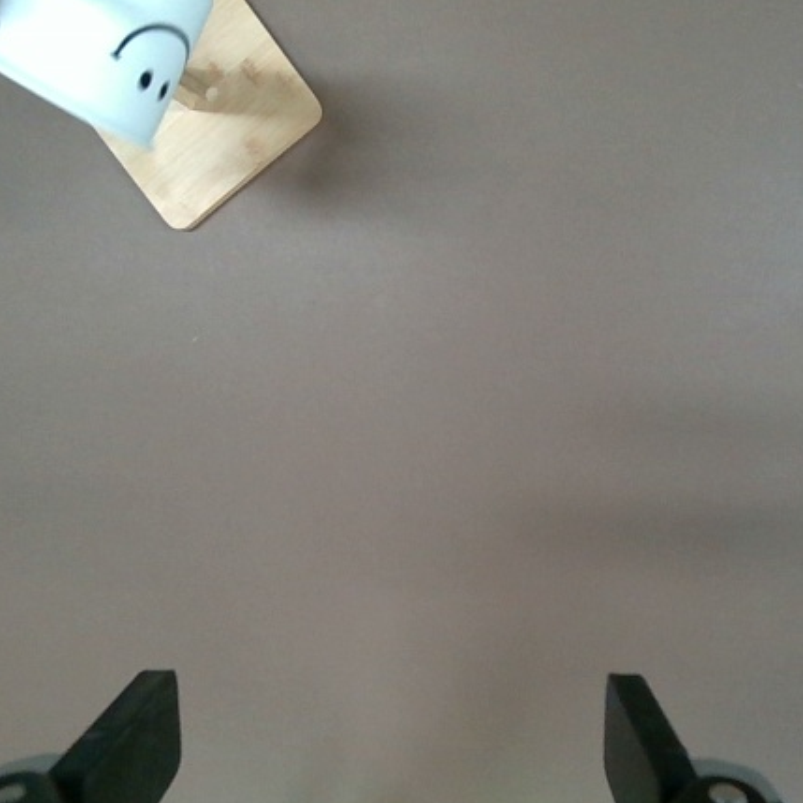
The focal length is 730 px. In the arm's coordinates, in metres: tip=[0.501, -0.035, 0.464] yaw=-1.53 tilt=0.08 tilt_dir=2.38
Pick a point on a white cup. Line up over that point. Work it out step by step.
White cup: pixel (102, 47)
Spot straight below the gripper: (458, 431)
Gap right in the picture ≈ -0.147 m
Gap up in the picture ≈ 0.213 m
Picture right, in the arm's axes = (cos(yaw), sin(yaw)) = (cos(-1.53), sin(-1.53)) = (0.041, -0.999)
Picture up, in the arm's axes = (-sin(yaw), cos(yaw)) = (0.999, 0.041)
Move = gap right × picture right + gap up × picture up = -0.147 × (0.041, -0.999) + 0.213 × (0.999, 0.041) = (0.207, 0.156) m
New position = tip + move = (0.501, -0.035) + (0.207, 0.156) = (0.708, 0.121) m
Distance to move = √(0.207² + 0.156²) = 0.259 m
Lined up before the move (within 0.02 m)? 0.259 ≥ 0.02, so no
